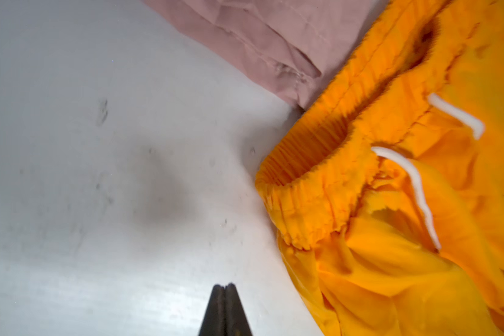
The straight-line distance between the gripper tips and the white drawstring seen at (386, 153) is six inches.
